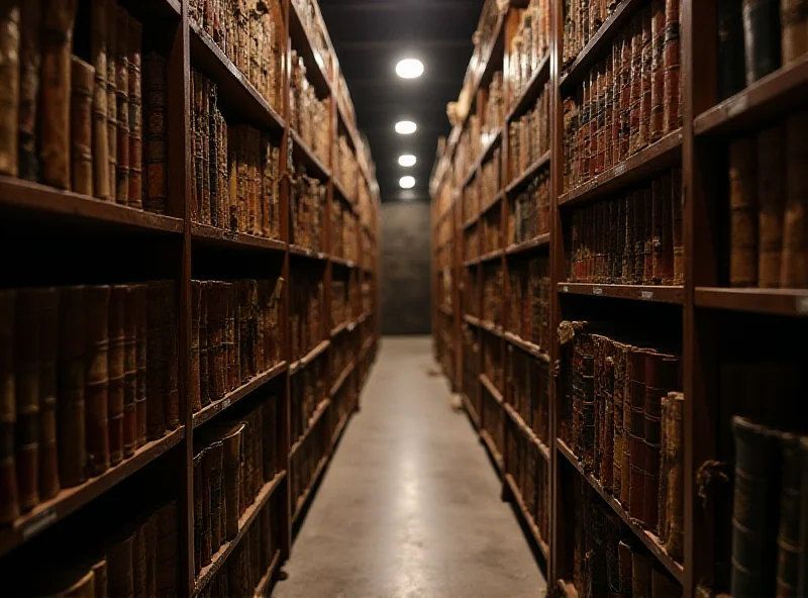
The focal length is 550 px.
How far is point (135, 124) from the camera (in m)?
1.110
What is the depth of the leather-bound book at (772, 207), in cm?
87.0
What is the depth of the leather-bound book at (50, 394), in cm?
85.3
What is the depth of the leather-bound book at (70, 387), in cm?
90.0
